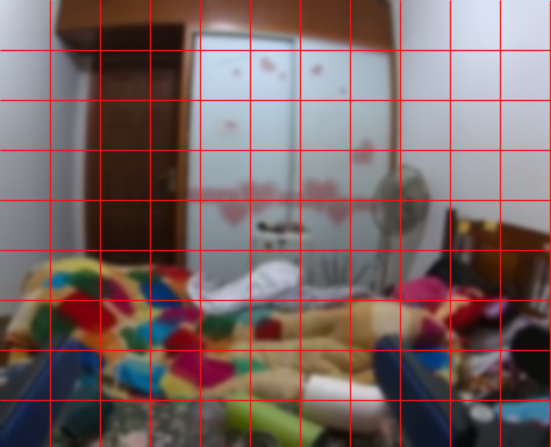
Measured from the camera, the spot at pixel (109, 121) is 9.1 ft away.
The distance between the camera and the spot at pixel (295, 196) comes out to 8.2 ft.
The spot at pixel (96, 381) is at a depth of 2.3 ft.
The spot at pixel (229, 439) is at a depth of 1.6 ft.
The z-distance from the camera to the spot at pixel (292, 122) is 8.0 ft.
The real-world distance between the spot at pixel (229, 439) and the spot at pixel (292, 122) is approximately 7.3 ft.
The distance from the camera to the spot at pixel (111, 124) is 9.1 ft.
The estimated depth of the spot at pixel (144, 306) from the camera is 3.7 ft.
